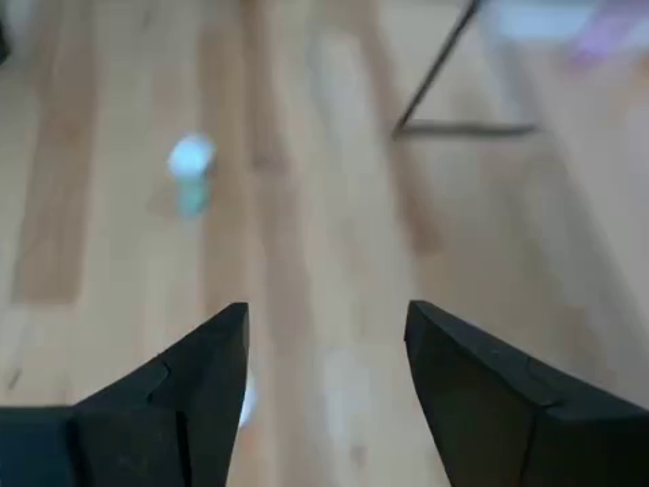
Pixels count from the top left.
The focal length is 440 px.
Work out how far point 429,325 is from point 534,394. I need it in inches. roughly 1.1 inches
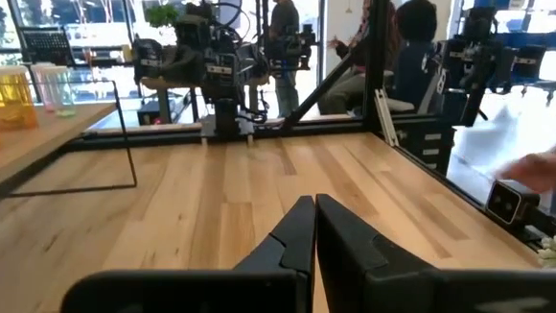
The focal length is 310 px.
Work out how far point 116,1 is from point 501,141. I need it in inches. roughly 177.2 inches
